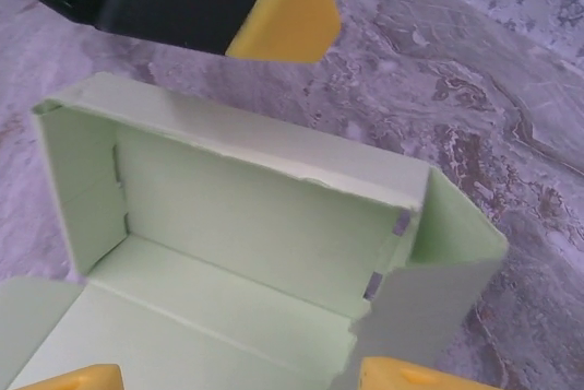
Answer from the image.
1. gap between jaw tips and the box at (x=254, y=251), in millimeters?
131
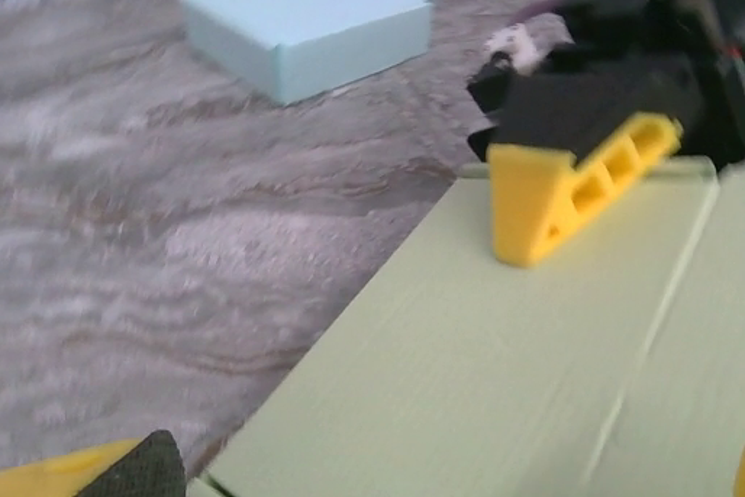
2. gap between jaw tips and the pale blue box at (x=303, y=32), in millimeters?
345
